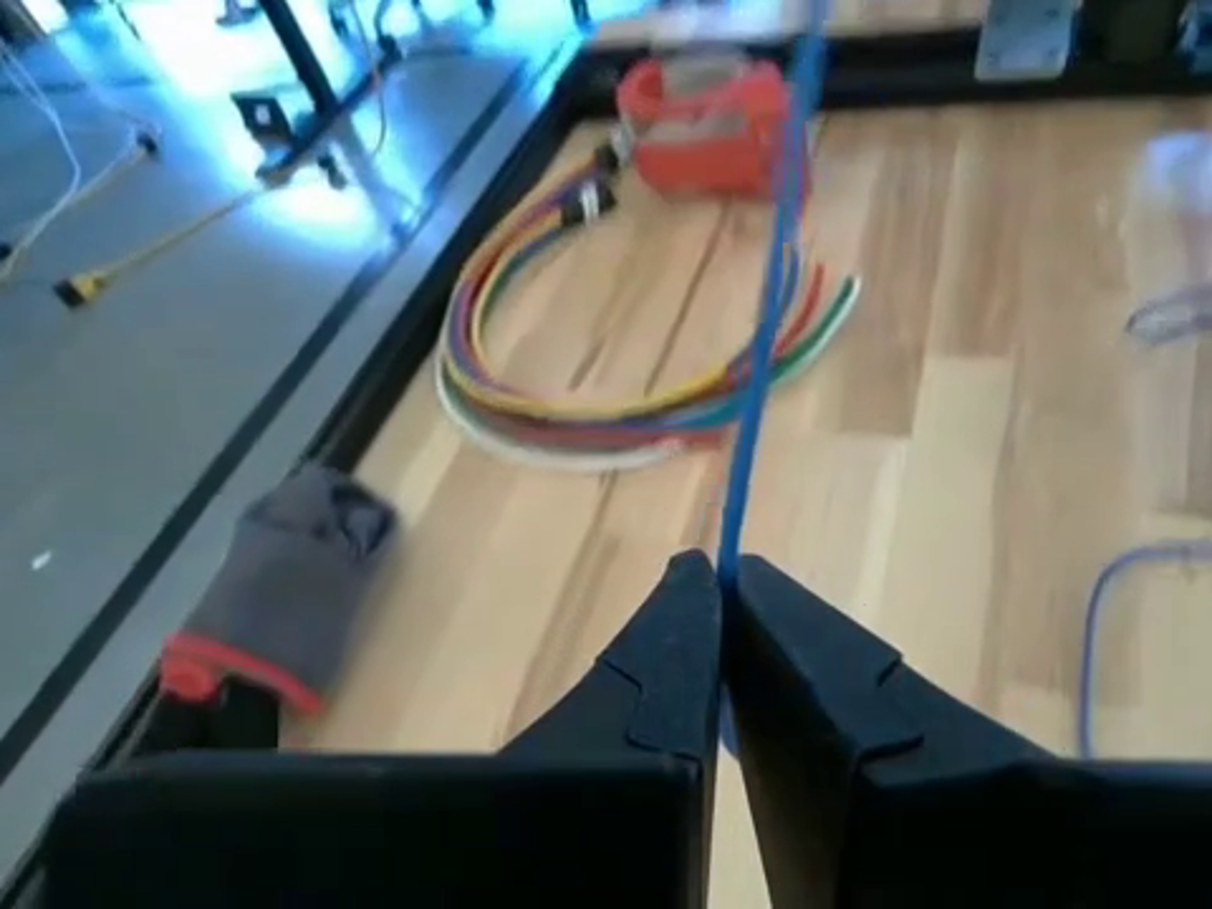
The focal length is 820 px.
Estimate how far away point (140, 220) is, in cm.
279.5
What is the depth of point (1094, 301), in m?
0.402
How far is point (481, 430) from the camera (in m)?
0.441
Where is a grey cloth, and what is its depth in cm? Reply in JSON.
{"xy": [306, 569], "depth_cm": 35.3}
